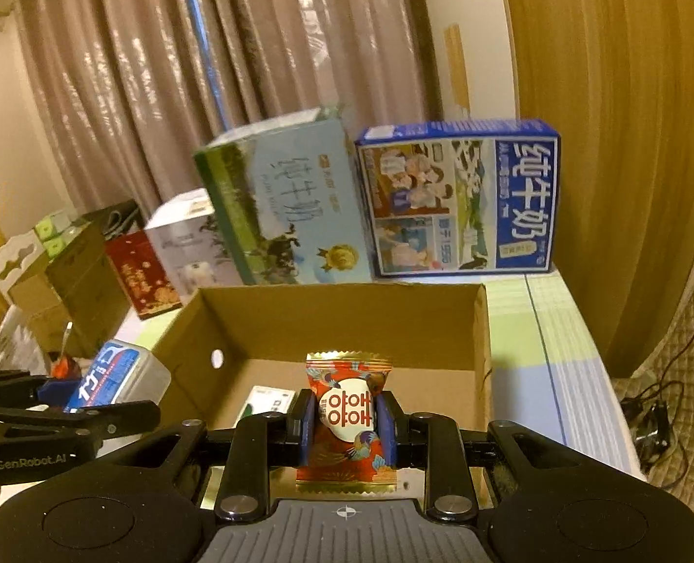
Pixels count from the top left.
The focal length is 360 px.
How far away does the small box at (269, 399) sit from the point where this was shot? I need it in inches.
15.4
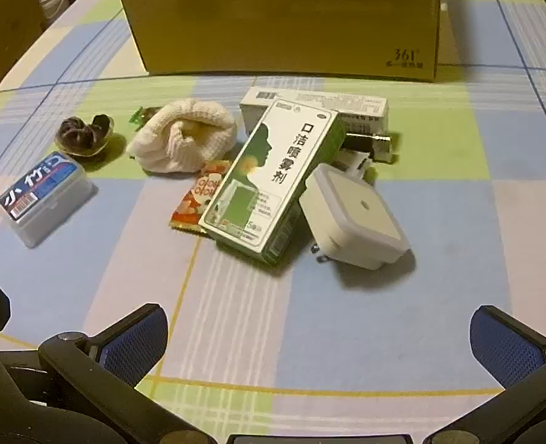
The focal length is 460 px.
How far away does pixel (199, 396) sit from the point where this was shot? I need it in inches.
10.6
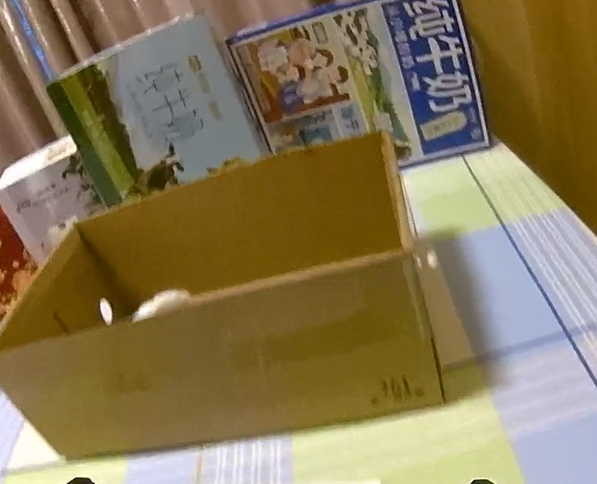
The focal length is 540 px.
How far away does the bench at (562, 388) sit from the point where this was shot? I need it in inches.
13.4
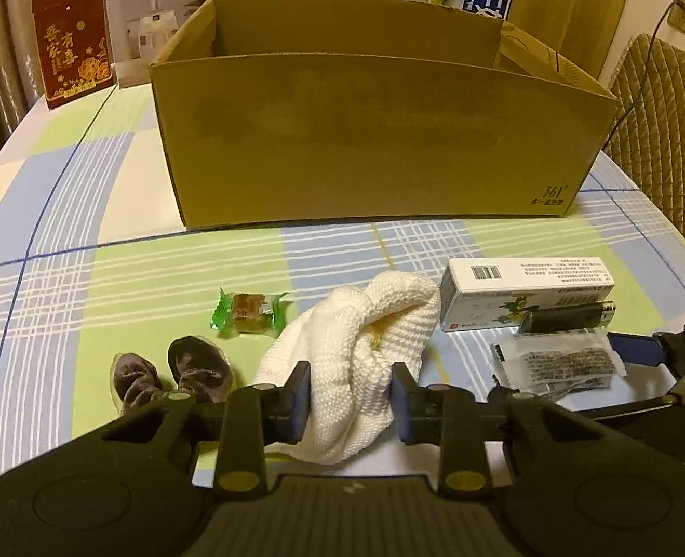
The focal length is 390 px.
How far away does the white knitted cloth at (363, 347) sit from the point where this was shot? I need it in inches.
5.7
